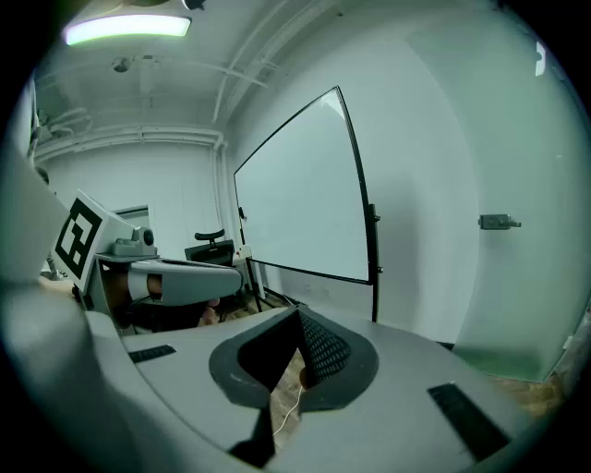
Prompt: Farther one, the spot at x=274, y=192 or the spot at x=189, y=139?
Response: The spot at x=189, y=139, by depth.

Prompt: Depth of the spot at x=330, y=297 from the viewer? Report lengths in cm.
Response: Close to 138.1 cm.

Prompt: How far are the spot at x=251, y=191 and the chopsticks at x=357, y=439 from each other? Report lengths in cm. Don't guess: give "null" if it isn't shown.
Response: null

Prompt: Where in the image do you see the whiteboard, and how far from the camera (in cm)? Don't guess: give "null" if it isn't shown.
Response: x=295, y=199, 75.0 cm

